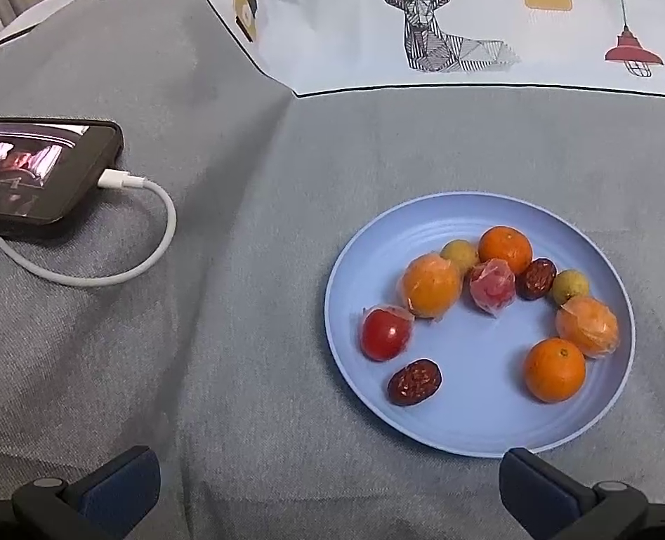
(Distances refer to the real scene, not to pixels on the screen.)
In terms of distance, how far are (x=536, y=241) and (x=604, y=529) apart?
0.31 m

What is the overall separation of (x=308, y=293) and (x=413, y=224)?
0.09 metres

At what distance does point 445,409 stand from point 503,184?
8.30 inches

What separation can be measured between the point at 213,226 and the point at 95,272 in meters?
0.14

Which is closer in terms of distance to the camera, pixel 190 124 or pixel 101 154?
pixel 101 154

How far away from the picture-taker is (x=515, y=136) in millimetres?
451

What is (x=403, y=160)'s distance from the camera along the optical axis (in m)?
0.44

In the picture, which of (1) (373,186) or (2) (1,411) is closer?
(2) (1,411)

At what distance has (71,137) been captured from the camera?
0.24 metres

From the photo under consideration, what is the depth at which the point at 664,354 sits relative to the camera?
29.3 centimetres

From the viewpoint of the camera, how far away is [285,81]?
51.5cm

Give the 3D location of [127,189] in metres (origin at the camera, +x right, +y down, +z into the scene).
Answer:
(-0.101, -0.041, 0.243)

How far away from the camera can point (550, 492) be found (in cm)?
10.2

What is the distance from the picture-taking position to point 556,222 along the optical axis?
13.72 inches

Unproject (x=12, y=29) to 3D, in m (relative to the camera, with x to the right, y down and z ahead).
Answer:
(-0.291, -0.231, 0.379)

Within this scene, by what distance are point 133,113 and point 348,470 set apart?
0.24 m

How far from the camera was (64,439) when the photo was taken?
180 mm

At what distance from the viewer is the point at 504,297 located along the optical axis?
0.31 metres

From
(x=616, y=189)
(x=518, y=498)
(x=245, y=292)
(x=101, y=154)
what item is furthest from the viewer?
(x=616, y=189)

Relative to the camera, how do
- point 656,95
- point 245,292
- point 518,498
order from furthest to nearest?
point 656,95 → point 245,292 → point 518,498

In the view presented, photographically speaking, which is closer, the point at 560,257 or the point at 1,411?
the point at 1,411

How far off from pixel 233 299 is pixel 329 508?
0.516ft

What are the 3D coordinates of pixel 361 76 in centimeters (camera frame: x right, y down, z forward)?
(3.0, -20.7, 52.9)
